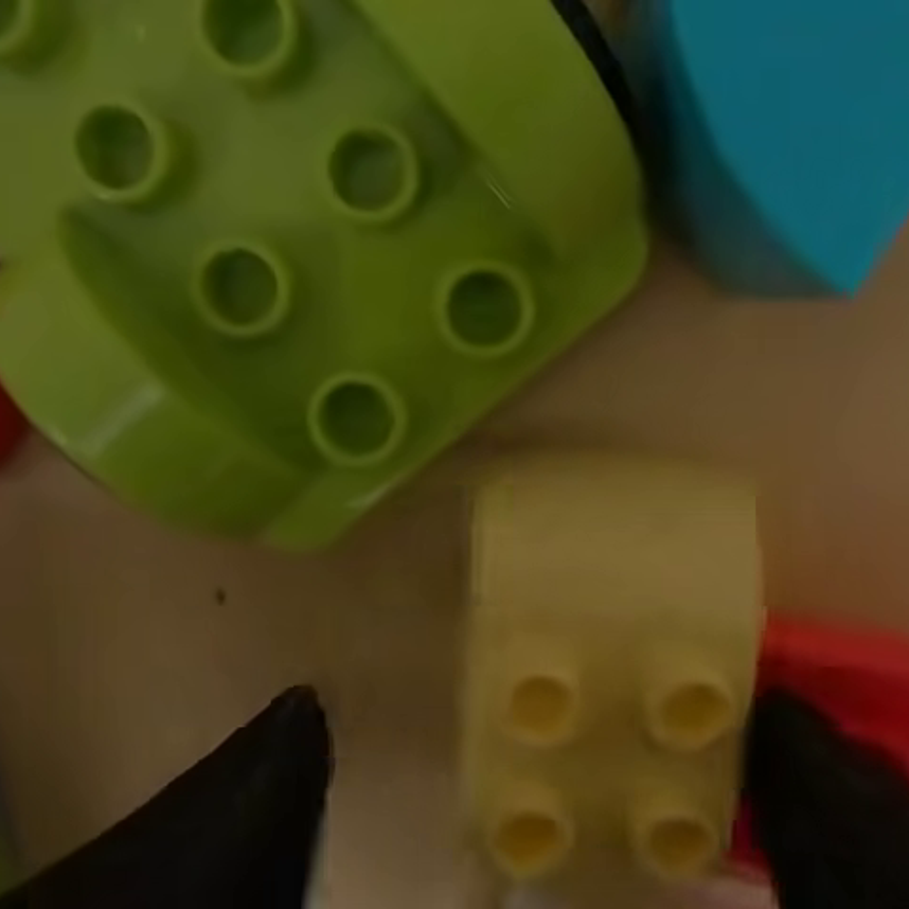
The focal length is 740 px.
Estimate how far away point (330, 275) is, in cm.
7.1
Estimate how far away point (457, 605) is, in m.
0.101
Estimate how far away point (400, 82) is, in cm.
6.7
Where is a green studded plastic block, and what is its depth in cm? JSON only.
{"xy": [294, 245], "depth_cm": 7.1}
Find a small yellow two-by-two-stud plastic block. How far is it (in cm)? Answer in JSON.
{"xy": [610, 569], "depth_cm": 7.9}
